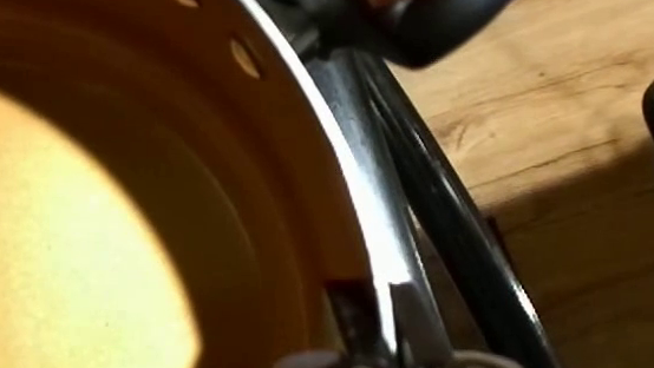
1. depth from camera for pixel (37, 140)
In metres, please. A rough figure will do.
Roughly 0.20 m
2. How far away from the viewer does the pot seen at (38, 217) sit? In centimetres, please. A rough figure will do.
Roughly 20 cm
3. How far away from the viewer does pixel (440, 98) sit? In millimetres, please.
Roughly 1267 mm
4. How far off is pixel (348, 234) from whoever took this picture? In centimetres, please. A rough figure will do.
Roughly 16 cm
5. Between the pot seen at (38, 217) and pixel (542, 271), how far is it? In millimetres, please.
Roughly 1096 mm
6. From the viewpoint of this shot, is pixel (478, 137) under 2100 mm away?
Yes
